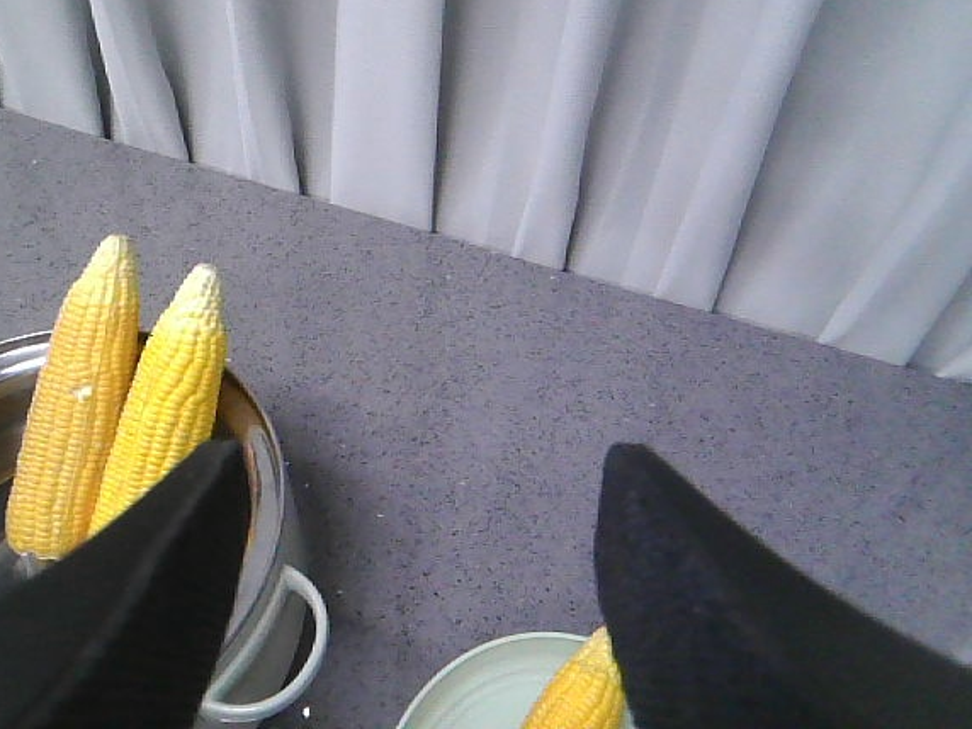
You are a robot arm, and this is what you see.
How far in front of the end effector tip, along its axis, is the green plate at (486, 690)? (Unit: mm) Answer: 264
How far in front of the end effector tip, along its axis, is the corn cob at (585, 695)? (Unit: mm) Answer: 236
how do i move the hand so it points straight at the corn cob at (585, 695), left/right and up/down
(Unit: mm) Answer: right by 85, down by 285
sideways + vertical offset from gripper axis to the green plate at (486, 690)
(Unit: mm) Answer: right by 37, down by 310
